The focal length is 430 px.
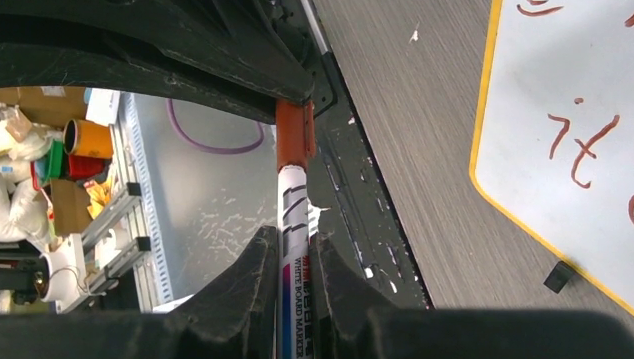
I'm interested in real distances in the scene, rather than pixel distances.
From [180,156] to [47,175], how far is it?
230.0 cm

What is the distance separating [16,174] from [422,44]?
9.804 feet

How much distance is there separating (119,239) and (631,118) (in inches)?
34.96

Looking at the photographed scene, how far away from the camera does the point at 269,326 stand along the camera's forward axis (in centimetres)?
9.9

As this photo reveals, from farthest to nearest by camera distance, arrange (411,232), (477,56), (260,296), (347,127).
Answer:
(347,127) → (411,232) → (477,56) → (260,296)

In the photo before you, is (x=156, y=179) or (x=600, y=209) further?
(x=156, y=179)

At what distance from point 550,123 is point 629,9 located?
3.47 inches

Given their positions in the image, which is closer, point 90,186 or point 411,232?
point 411,232

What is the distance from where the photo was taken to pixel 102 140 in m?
2.596

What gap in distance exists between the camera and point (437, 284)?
1.441 feet

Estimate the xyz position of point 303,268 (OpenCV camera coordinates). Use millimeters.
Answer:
(-4, 26, 123)

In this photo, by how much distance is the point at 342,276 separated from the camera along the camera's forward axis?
0.099 meters

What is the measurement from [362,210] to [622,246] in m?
0.264

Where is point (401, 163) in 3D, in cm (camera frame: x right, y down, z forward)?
(9.2, -1.7, 47.6)

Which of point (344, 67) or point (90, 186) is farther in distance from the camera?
point (90, 186)

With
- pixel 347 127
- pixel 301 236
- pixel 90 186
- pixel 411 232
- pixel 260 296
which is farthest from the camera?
pixel 90 186

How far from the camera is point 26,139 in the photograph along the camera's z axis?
2.576 metres

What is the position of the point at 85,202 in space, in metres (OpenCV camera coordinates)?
(-1.389, 0.139, 2.534)

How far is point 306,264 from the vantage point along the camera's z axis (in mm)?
125

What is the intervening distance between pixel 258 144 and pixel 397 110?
9.00 inches

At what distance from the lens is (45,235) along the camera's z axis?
2.633 metres

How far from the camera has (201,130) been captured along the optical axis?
2.400ft

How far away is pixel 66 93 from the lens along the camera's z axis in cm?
265.1
